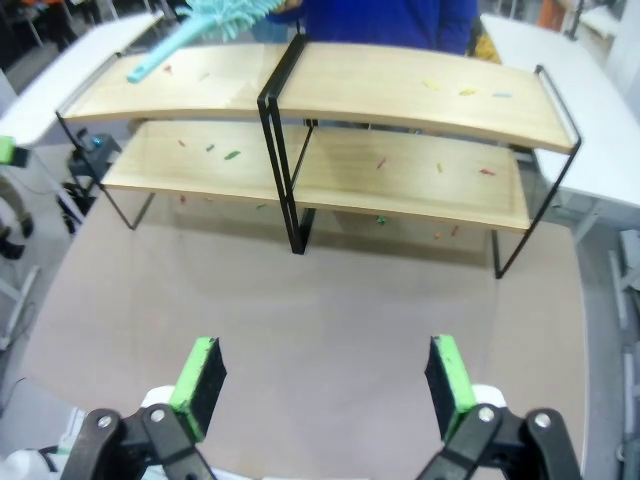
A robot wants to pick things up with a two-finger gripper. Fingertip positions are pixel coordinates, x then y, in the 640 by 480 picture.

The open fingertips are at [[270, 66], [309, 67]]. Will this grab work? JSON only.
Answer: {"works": true}

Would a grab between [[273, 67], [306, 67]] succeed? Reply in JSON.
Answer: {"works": true}

